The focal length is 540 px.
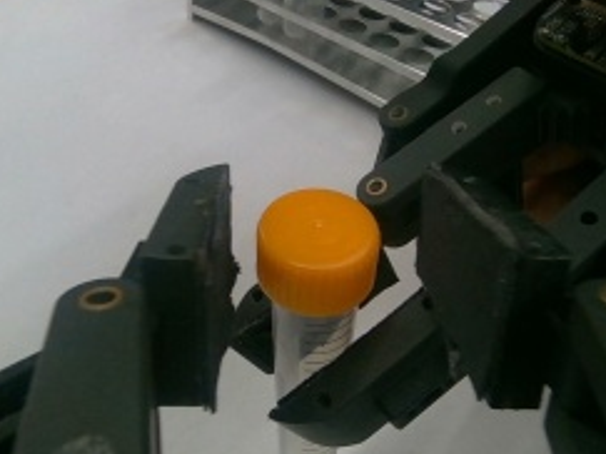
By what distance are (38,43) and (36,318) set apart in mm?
220

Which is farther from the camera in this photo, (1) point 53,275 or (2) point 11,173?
(2) point 11,173

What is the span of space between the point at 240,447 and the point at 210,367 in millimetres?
134

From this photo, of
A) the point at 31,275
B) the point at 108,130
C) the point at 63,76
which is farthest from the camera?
the point at 63,76

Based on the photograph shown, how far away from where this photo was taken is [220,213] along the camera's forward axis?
90mm

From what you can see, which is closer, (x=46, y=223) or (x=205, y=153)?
(x=46, y=223)

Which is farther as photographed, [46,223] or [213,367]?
[46,223]

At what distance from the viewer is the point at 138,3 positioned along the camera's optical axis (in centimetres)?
40.3

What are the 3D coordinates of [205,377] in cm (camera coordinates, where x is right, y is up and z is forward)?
(-1.4, -2.2, 7.8)

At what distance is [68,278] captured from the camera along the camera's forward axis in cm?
23.6

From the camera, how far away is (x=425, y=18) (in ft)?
0.95

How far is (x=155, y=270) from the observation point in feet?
0.24

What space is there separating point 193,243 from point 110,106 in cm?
27.3

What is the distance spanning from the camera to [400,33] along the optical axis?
324mm

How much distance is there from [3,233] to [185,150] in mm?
103

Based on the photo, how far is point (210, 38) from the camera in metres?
0.38

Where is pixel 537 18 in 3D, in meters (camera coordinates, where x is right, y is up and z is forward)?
(0.060, 0.053, 0.139)

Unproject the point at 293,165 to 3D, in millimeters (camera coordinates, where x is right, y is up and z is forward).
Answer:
(-6, 34, 304)

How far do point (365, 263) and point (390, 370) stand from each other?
0.086 feet

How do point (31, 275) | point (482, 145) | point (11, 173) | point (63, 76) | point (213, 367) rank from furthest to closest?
point (63, 76) → point (11, 173) → point (31, 275) → point (482, 145) → point (213, 367)

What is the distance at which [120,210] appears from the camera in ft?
0.87

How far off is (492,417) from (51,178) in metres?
0.23

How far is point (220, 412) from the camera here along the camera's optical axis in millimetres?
207
